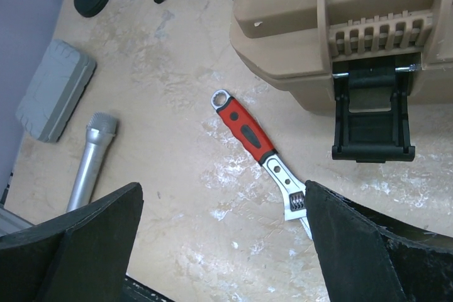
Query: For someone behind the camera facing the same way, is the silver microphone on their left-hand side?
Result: Yes.
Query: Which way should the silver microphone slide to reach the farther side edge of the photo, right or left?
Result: Right.
